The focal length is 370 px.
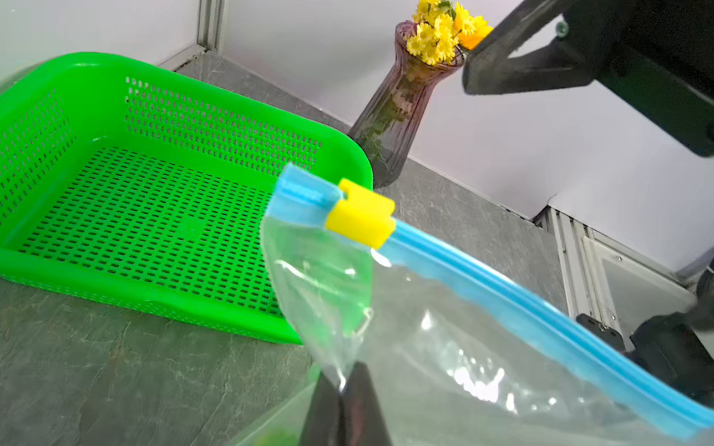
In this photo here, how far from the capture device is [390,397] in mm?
158

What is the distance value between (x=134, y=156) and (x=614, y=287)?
0.768 m

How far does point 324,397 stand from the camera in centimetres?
8.5

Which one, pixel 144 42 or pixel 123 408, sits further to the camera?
pixel 144 42

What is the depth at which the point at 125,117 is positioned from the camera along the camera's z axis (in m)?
0.436

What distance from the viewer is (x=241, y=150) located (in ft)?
1.548

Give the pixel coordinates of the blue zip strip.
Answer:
(548, 325)

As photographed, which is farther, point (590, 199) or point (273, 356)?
point (590, 199)

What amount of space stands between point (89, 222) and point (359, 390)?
414 millimetres

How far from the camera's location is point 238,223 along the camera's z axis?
0.450 metres

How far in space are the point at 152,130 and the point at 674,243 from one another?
2.957ft

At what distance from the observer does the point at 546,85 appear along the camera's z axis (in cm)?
14.0

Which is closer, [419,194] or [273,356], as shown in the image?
[273,356]

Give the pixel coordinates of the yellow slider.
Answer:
(360, 213)

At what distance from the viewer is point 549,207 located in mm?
750

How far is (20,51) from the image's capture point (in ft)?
1.189

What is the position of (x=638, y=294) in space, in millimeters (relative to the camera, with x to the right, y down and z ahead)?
(479, 108, 688)

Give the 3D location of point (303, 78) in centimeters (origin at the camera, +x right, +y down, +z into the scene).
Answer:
(-10.1, -25.8, 67.6)

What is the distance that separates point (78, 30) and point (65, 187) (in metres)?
0.186

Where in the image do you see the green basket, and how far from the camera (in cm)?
(17, 157), 33.2 cm
